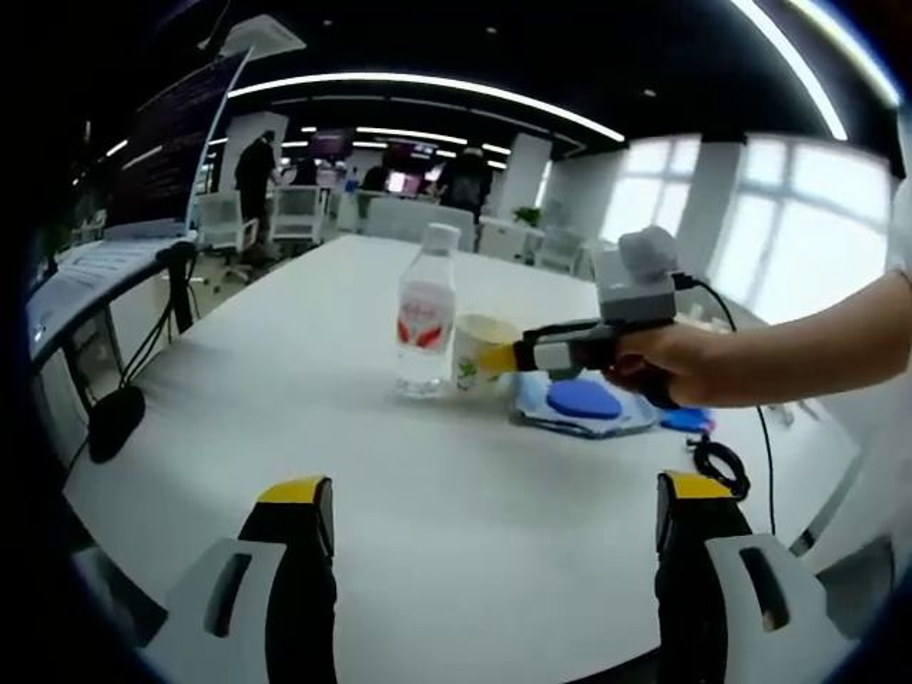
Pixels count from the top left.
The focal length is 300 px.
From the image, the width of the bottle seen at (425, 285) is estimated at 51 mm.
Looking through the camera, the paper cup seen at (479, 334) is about 322 mm away.
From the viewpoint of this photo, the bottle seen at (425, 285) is 260 mm away.
